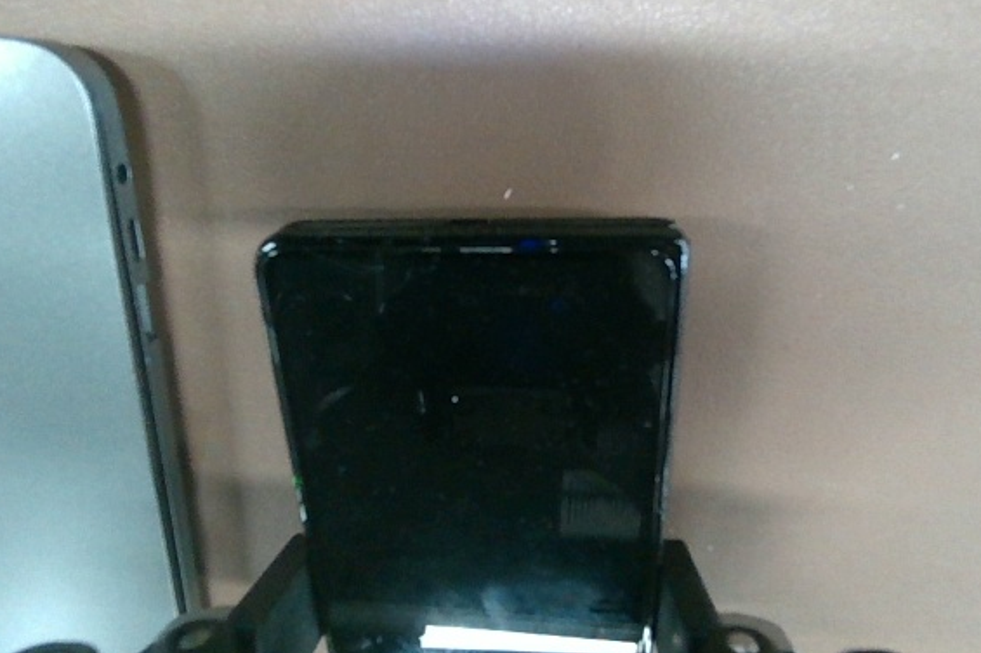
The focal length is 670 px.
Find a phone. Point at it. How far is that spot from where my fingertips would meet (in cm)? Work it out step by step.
Where the fingertips would meet: at (494, 563), depth ≈ 16.4 cm
Phone: at (474, 369), depth ≈ 11.9 cm
Ahead = object depth − fingertip depth = 11.9 − 16.4 = -4.5 cm
Right of the fingertips ≈ -0.1 cm
Down from the fingertips ≈ -5.1 cm
Total distance = √(ahead² + right² + down²) = √((-4.5)² + (-0.1)² + (-5.1)²) = 6.8 cm
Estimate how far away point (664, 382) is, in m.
0.12
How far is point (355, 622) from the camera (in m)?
0.14
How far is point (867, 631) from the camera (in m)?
0.15
